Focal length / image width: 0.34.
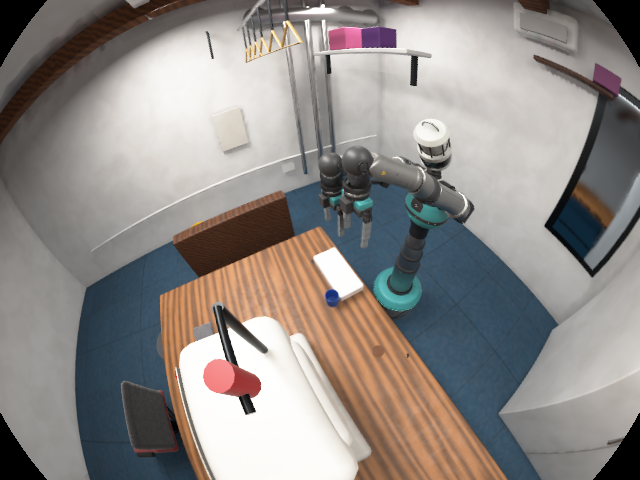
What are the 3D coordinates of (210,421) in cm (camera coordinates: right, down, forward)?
(-23.4, 38.8, 31.2)

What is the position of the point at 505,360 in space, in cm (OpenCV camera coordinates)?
(161.4, 104.8, 120.9)

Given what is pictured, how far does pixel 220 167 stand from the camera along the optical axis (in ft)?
7.711

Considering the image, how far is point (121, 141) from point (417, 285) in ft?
10.359

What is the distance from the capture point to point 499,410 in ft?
3.067

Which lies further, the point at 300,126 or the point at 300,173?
the point at 300,173

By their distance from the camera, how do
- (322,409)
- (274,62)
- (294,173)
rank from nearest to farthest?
1. (322,409)
2. (274,62)
3. (294,173)

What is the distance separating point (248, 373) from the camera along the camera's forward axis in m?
0.206

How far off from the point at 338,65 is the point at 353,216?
6.370ft

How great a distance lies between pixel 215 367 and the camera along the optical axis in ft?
0.562

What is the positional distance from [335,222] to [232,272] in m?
1.531

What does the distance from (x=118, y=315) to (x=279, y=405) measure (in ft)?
9.479

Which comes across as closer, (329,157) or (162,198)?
(329,157)

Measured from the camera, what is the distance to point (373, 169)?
0.443 m

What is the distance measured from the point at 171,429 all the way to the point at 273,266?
4.273ft

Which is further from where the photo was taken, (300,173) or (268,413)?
(300,173)

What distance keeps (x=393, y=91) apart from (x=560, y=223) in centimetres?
253.2

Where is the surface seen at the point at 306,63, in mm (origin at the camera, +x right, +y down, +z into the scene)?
(-155, -2030, 1945)

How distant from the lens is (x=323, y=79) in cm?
216.6

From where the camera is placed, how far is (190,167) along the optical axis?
215.2cm

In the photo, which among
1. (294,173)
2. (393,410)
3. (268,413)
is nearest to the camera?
(268,413)

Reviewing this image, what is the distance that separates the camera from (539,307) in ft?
4.662

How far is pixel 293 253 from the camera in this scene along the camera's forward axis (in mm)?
1299
